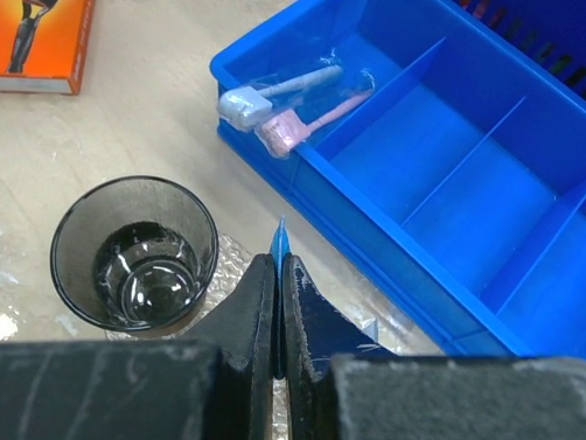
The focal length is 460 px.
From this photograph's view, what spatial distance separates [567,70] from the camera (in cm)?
36.0

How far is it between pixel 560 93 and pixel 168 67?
1.065ft

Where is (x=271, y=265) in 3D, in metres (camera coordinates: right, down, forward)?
(-0.006, 0.013, 0.132)

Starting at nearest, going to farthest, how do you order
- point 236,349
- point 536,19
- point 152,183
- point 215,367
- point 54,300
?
point 215,367 → point 236,349 → point 152,183 → point 54,300 → point 536,19

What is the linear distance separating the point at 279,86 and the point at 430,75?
171mm

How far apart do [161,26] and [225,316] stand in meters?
0.41

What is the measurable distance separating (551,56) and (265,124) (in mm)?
249

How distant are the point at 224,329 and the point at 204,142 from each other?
318mm

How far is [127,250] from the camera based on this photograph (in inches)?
11.45

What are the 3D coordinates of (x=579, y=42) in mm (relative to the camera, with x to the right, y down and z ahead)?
(212, -131, 337)

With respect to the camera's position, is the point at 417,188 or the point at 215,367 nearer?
the point at 215,367

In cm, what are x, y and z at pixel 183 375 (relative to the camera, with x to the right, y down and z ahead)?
(-0.8, 1.1, 3.4)

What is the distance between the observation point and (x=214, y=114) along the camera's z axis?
0.40 m

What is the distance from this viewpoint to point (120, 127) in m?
0.38

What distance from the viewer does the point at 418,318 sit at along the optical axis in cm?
34.4

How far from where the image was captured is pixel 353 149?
396 mm

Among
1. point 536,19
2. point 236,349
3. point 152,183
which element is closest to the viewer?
point 236,349

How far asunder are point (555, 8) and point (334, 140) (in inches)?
7.35

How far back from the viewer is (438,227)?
14.94 inches

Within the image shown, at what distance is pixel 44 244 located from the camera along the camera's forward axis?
335 mm

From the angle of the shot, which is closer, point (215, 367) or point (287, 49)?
point (215, 367)

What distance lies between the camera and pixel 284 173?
0.35 m

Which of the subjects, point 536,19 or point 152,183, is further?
point 536,19
